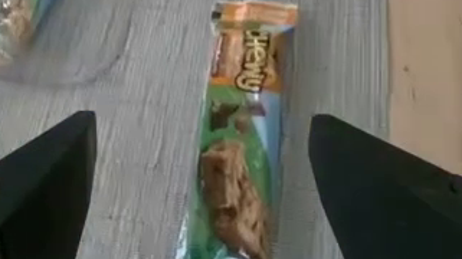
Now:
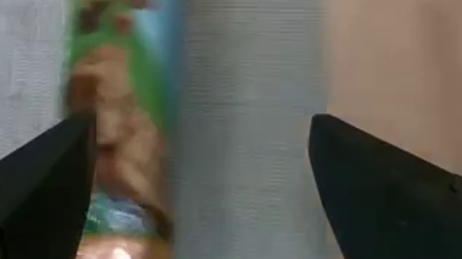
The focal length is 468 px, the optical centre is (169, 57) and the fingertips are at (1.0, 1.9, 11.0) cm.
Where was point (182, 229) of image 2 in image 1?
out of view
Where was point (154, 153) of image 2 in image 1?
[261, 218]
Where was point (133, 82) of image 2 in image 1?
[249, 167]
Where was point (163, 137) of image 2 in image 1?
[267, 208]
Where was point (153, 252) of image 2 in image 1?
out of view
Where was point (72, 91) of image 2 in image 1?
[204, 168]
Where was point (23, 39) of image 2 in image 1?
[164, 127]
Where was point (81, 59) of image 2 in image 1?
[211, 146]
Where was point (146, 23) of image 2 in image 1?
[259, 126]
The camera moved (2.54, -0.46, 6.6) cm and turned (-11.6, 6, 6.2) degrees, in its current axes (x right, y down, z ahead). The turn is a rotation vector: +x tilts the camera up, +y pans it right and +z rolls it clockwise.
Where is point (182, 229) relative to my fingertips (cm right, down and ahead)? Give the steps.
In image 1: out of view, so can't triangulate
Depth by eye ≈ 13.6 cm
Right of the camera = (x - centre x) * depth / focal length = (182 - 169) * 13.6 / 468 = 0.4 cm
Down from the camera = (y - centre y) * depth / focal length = (229 - 57) * 13.6 / 468 = 5.0 cm
From the fingertips = (right, down, depth) - fingertips = (0.4, 5.0, 13.6) - (1.0, 1.9, 11.0) = (-0.6, 3.1, 2.6) cm
Would the fingertips close on that exact spot? no
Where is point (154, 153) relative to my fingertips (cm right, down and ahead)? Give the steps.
In image 1: (261, 218)
Lens distortion: small
Corrected for the turn = (261, 218) rotated by (11.6, -6, -6.2) degrees = (219, 109)
Shift in x = 219 - 154 = 65 px
Pixels from centre = 219 - 169 = 50 px
Depth = (focal length * move right - pixels from centre * move ahead) / shift = (468 * 2.54 - 50 * 6.6) / 65 = (1188.72 - 330) / 65 = 858.72 / 65 = 13.2 cm
Right of the camera = (x - centre x) * depth / focal length = (154 - 169) * 13.2 / 468 = -0.4 cm
Down from the camera = (y - centre y) * depth / focal length = (153 - 57) * 13.2 / 468 = 2.7 cm
From the fingertips = (right, down, depth) - fingertips = (-0.4, 2.7, 13.2) - (1.0, 1.9, 11.0) = (-1.4, 0.8, 2.2) cm
Would the fingertips close on that exact spot? no
